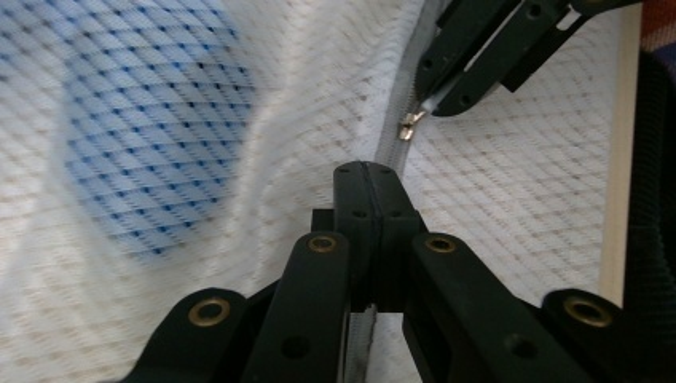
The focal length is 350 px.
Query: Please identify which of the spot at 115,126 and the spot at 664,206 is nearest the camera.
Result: the spot at 115,126
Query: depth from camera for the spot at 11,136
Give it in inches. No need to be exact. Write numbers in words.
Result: four inches
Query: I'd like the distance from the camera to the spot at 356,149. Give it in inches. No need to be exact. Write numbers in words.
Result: five inches
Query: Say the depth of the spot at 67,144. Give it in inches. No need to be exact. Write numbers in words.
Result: four inches
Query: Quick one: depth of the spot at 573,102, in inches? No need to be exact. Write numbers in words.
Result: five inches
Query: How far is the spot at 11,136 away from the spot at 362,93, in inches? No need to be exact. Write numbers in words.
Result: five inches
